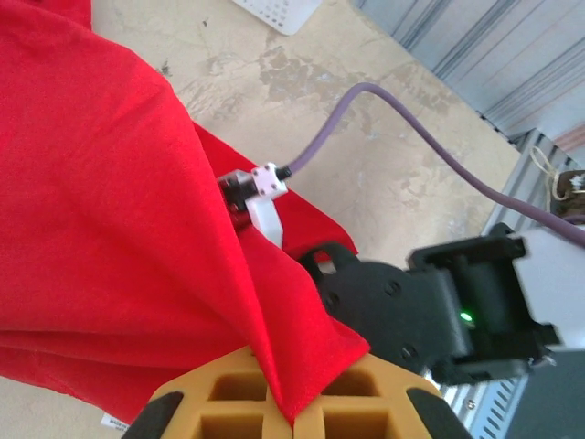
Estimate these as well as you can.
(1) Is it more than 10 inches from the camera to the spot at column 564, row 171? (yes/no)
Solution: yes
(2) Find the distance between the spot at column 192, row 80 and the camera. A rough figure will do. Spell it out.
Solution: seventeen inches
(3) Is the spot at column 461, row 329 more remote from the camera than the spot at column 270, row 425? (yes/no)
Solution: yes
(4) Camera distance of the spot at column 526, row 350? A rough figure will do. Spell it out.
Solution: seven inches
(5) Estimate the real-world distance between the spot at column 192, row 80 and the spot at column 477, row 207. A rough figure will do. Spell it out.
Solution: sixteen inches
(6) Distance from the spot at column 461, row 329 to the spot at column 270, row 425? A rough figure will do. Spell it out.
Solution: five inches
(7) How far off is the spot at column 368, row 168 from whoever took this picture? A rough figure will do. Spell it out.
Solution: eighteen inches
